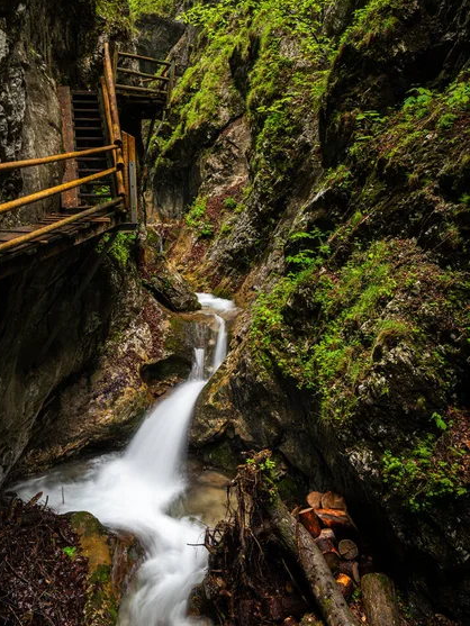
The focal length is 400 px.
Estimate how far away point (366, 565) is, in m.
5.42
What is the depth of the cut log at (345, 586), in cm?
524.2
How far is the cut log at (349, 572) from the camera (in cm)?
540.6
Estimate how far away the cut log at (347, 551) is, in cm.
554.3
